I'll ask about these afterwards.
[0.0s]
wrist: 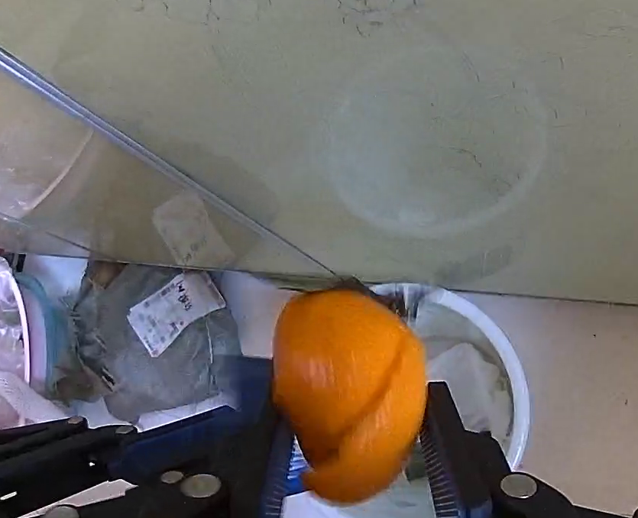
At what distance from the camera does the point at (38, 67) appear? 137 mm.
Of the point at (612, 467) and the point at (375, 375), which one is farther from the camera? The point at (612, 467).
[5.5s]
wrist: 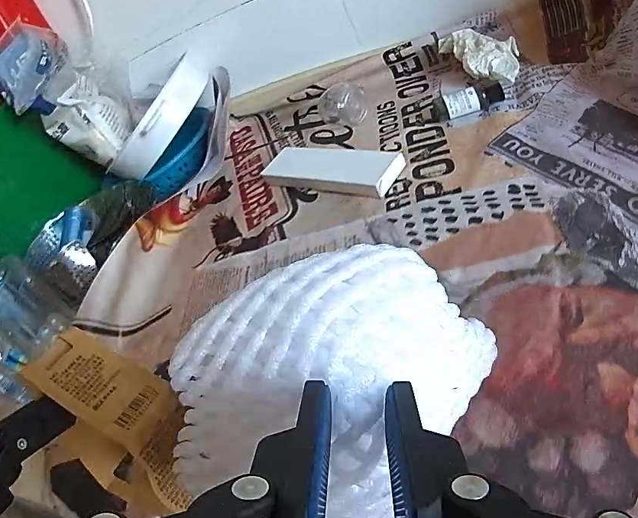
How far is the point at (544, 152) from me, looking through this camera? 370 mm.
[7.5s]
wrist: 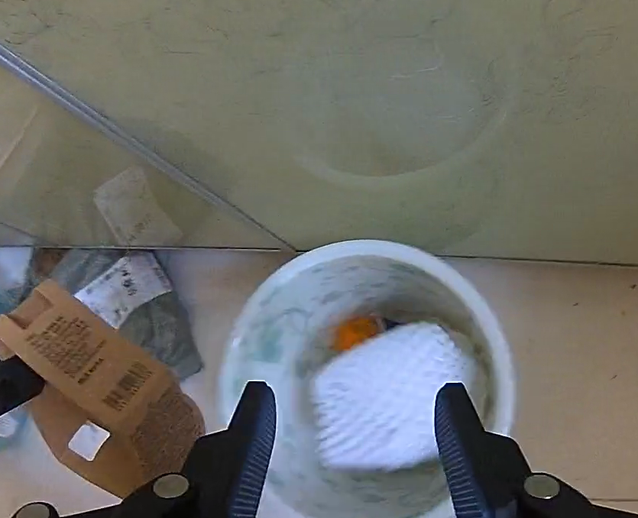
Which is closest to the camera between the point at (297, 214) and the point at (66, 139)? The point at (66, 139).
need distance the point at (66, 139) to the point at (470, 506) 216 mm.
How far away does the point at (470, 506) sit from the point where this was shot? 71 mm.
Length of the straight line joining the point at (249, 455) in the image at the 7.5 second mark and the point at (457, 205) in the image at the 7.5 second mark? 162 mm.
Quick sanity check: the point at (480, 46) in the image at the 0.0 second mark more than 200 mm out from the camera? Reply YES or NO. NO.
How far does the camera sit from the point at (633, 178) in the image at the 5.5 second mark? 308 mm.
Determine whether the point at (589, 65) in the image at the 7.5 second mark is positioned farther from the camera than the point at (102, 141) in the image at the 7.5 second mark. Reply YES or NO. NO.
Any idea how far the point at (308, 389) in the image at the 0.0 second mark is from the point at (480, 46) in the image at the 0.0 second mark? 88 mm.
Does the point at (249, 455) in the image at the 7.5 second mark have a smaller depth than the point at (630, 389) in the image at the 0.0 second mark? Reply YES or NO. YES.
